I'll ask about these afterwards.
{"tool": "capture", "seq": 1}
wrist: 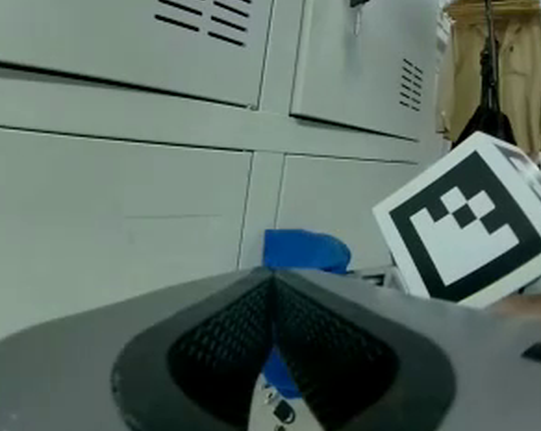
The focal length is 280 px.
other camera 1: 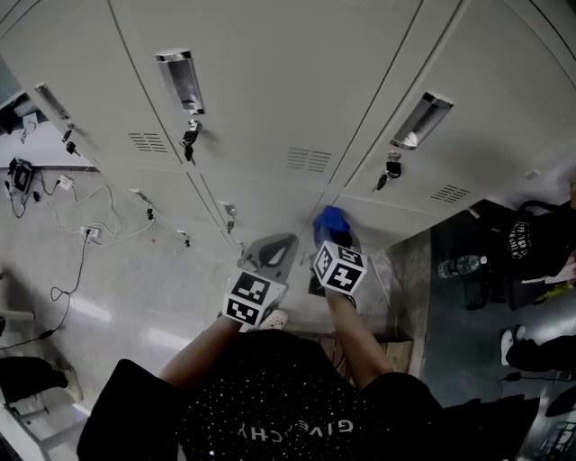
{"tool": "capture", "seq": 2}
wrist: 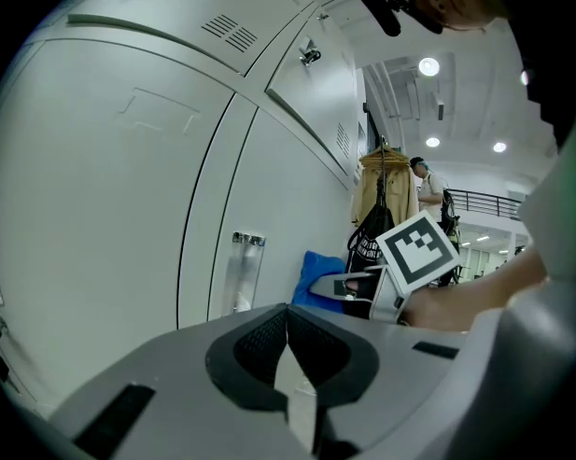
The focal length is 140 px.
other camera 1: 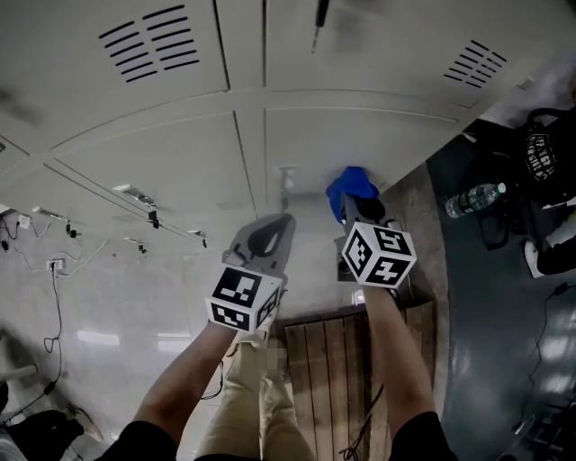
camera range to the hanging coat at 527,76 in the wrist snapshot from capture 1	33.6 in.
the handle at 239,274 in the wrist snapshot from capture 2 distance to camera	5.7 in.
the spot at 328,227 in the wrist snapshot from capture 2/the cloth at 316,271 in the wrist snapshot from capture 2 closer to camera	The cloth at 316,271 in the wrist snapshot from capture 2.
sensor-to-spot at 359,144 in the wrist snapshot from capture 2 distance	64.3 in.
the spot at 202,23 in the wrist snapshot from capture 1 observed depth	5.6 in.
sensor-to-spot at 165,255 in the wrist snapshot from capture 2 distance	3.7 in.
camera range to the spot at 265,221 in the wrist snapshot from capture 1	9.0 in.
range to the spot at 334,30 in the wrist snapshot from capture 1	8.0 in.
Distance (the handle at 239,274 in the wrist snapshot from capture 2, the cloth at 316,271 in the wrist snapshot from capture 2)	4.4 in.
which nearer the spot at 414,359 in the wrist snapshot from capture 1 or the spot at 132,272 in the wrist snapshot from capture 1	The spot at 414,359 in the wrist snapshot from capture 1.
